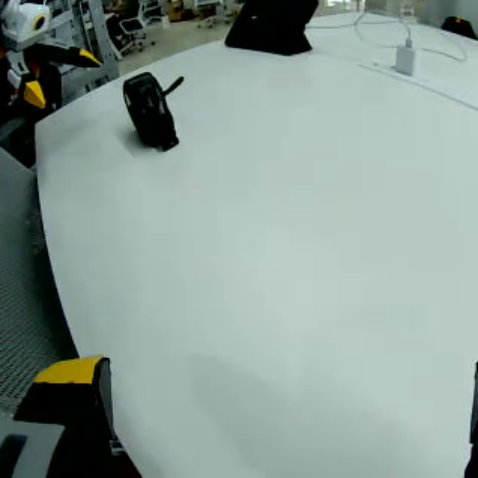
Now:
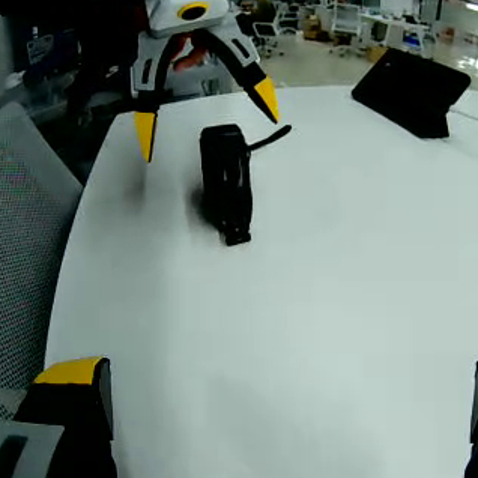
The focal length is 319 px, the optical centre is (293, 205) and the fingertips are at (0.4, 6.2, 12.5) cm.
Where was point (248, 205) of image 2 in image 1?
[171, 122]
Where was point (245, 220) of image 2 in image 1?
[171, 130]
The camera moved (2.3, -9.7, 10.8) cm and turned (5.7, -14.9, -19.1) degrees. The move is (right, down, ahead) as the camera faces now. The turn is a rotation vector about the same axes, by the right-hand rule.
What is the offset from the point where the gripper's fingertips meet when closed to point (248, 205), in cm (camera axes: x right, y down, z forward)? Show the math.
Same point in image 1: (171, 122)
Lens distortion: too large to triangulate
Depth ≈ 30.1 cm
Right of the camera = (x - centre x) × depth / focal length = (248 - 293) × 30.1 / 319 = -4.2 cm
Down from the camera = (y - centre y) × depth / focal length = (205 - 205) × 30.1 / 319 = 0.0 cm
Offset = (right, down, depth) - fingertips = (-4.2, 0.0, 30.1) - (0.4, 6.2, 12.5) = (-4.6, -6.2, 17.6) cm
Between the fingers? no
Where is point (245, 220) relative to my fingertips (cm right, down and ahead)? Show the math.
Same point in image 1: (171, 130)
Lens distortion: too large to triangulate
Depth ≈ 30.0 cm
Right of the camera = (x - centre x) × depth / focal length = (245 - 293) × 30.0 / 319 = -4.5 cm
Down from the camera = (y - centre y) × depth / focal length = (220 - 205) × 30.0 / 319 = 1.4 cm
Offset = (right, down, depth) - fingertips = (-4.5, 1.4, 30.0) - (0.4, 6.2, 12.5) = (-4.9, -4.8, 17.5) cm
Between the fingers? no
